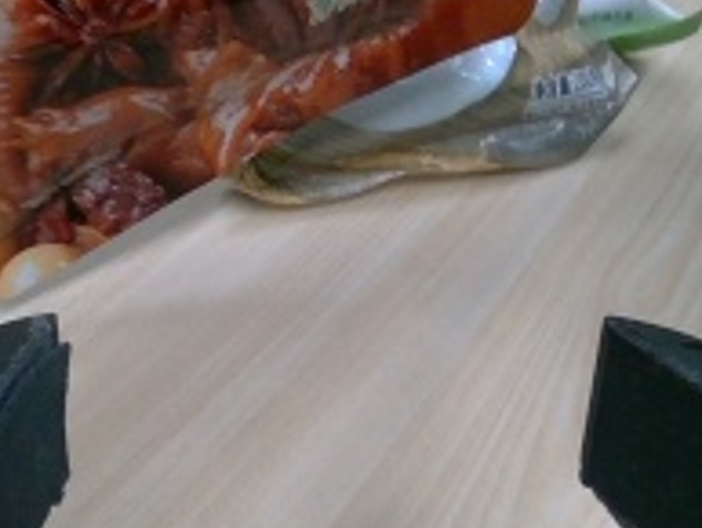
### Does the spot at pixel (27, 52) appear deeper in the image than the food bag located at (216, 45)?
No.

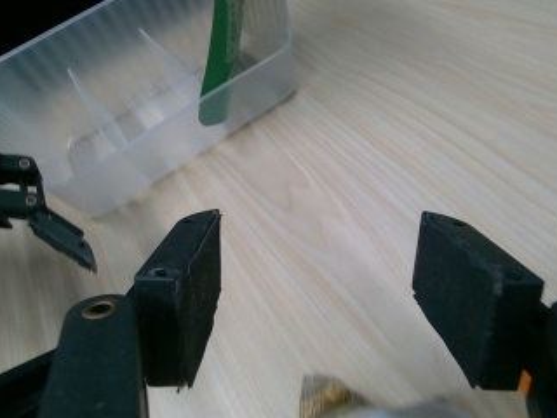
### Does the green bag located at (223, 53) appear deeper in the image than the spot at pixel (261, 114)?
No.

